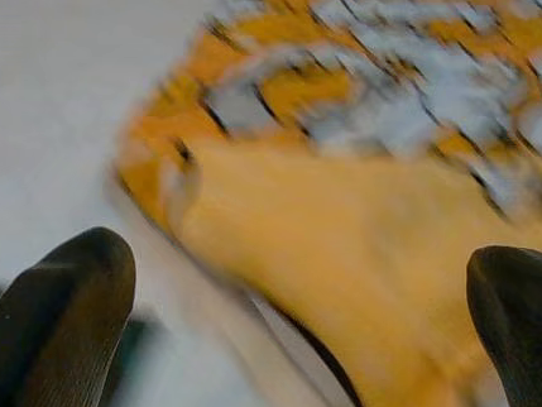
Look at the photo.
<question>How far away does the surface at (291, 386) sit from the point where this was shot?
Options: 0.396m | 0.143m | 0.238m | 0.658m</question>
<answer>0.238m</answer>
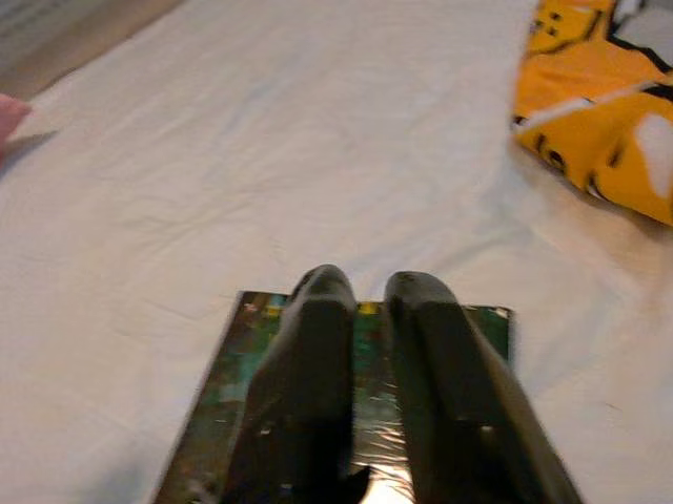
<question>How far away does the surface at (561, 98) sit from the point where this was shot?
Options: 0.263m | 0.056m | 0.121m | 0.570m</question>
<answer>0.263m</answer>
